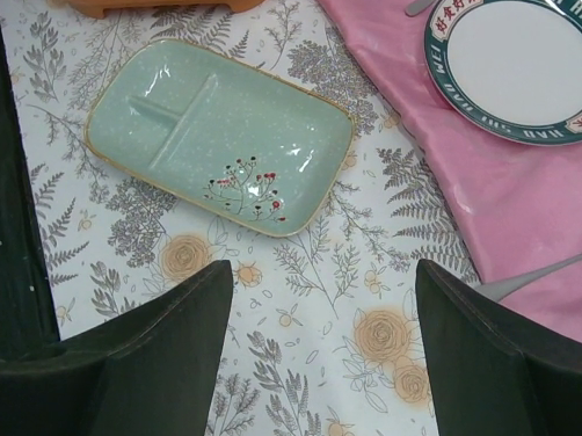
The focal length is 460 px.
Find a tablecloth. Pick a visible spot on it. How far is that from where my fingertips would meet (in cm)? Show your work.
Where the fingertips would meet: at (323, 271), depth ≈ 14.9 cm
Tablecloth: at (325, 277), depth ≈ 37.2 cm
Ahead = object depth - fingertip depth = 37.2 - 14.9 = 22.3 cm
Right of the fingertips ≈ 0.0 cm
Down from the fingertips ≈ 3.4 cm
Straight-line distance = √(ahead² + right² + down²) = √(22.3² + 0.0² + 3.4²) = 22.6 cm
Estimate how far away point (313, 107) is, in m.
0.401
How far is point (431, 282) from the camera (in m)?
0.127
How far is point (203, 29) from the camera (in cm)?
45.6
